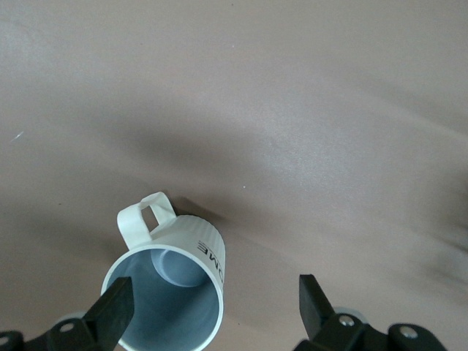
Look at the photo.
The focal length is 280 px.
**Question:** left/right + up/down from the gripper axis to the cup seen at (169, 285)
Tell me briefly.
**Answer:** You'd move 5.1 centimetres left and 5.4 centimetres down.

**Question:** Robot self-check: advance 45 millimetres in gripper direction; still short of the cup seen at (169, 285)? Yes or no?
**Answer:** Yes

